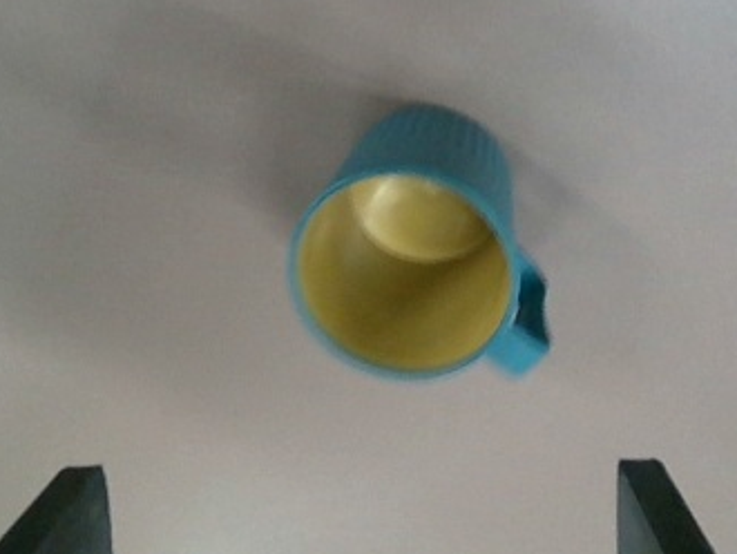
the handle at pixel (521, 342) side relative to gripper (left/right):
right
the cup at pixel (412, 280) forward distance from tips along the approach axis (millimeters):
212
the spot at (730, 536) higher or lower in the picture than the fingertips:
lower
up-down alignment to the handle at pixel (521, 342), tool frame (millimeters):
down by 26
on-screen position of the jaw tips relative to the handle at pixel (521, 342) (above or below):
below
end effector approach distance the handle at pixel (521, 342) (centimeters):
15.6
